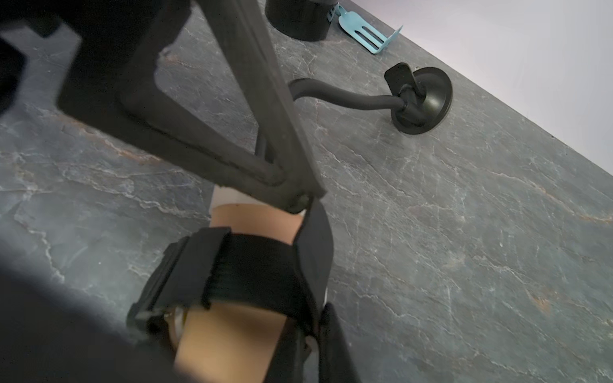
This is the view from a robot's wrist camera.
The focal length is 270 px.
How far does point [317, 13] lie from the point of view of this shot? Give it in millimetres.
~323 millimetres
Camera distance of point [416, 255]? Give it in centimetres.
~21.8 centimetres
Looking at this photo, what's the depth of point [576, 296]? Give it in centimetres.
~24.5 centimetres
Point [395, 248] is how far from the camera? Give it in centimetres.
~21.6 centimetres
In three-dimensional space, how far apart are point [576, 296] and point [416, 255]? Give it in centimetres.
~16.1 centimetres
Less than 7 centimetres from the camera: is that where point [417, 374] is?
nope
